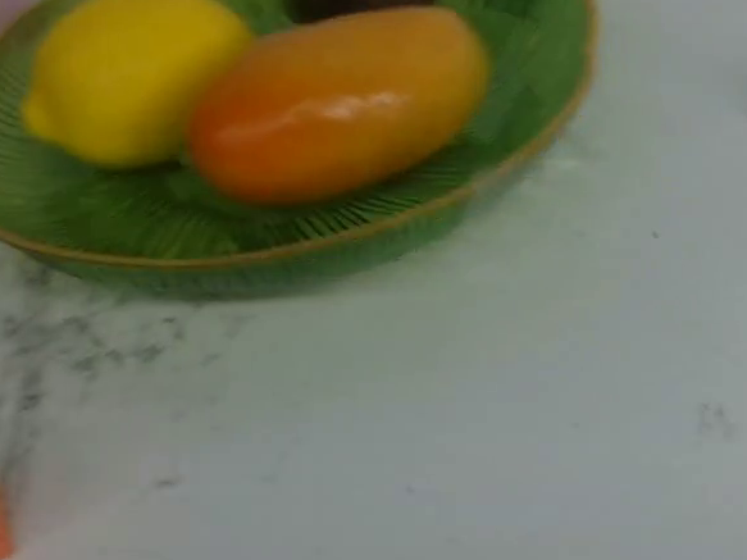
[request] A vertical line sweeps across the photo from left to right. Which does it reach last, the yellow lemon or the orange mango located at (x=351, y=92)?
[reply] the orange mango
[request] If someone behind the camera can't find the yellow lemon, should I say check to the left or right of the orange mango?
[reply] left
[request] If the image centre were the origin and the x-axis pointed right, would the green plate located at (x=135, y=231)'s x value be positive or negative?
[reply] negative
